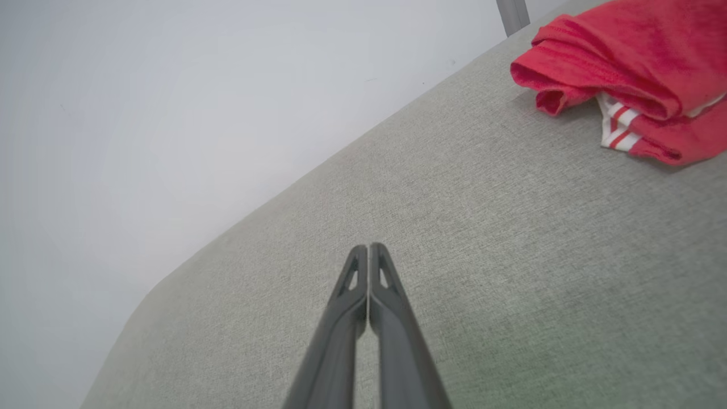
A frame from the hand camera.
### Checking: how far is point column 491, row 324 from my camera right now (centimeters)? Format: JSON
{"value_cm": 14.9}

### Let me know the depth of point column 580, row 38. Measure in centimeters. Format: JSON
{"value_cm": 17.3}

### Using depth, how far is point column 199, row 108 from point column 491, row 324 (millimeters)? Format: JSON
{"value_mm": 515}

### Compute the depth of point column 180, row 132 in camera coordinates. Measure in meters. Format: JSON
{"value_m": 0.475}

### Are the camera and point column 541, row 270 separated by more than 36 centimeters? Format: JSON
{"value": false}

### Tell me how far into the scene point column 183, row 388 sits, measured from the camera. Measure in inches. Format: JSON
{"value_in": 10.9}

